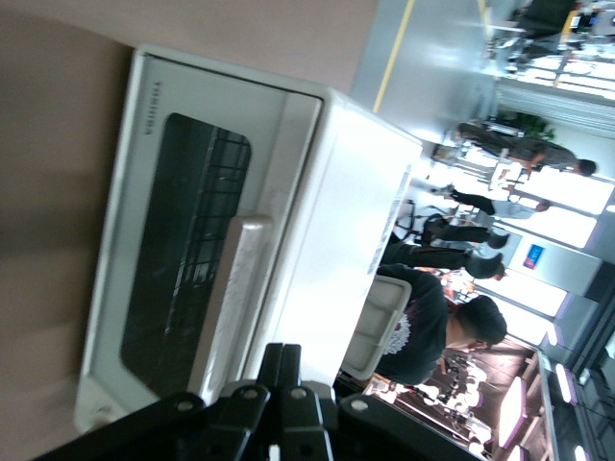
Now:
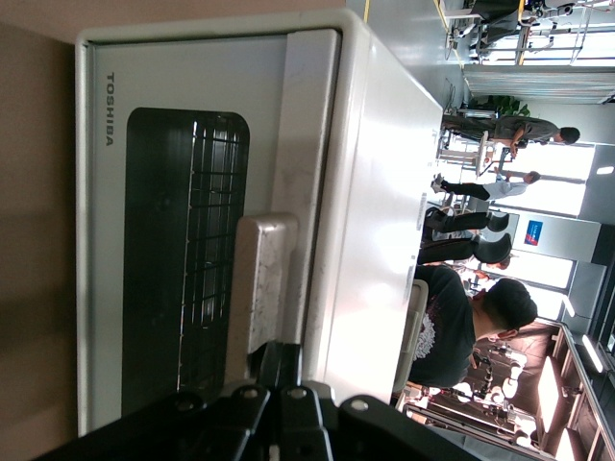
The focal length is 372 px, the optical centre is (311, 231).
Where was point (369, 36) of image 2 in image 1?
[344, 105]
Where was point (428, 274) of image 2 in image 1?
[414, 277]
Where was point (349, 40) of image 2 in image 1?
[327, 110]
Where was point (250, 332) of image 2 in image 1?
[225, 294]
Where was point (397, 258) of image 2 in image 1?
[356, 260]
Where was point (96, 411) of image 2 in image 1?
[102, 334]
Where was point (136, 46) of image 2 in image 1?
[181, 67]
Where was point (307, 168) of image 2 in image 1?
[285, 189]
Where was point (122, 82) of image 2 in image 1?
[166, 90]
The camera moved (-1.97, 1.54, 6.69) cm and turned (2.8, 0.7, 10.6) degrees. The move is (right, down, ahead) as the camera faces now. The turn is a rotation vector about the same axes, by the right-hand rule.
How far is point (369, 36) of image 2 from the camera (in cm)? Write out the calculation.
Match in image 1: (344, 105)
Lens distortion: small
Corrected for the turn = (344, 105) rotated by (-2.8, -0.7, -10.6) degrees = (317, 122)
Disparity in y = 122 - 36 = 86 px
Pixels from centre = 122 - 231 = -109 px
Depth = (focal length · move down - pixels from centre · move ahead) / disparity = (372 · 1.54 - (-109) · 6.69) / 86 = (572.88 - (-729.21)) / 86 = 1302.09 / 86 = 15.1 cm
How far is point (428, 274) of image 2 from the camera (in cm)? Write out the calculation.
Match in image 1: (414, 277)
Lens distortion: small
Corrected for the turn = (414, 277) rotated by (-2.8, -0.7, -10.6) degrees = (418, 276)
Disparity in x = 418 - 428 = -10 px
Pixels from centre = 418 - 311 = 107 px
Depth = (focal length · move right - pixels from centre · move ahead) / disparity = (372 · (-1.97) - 107 · 6.69) / (-10) = (-732.84 - 715.83) / (-10) = -1448.67 / (-10) = 144.9 cm
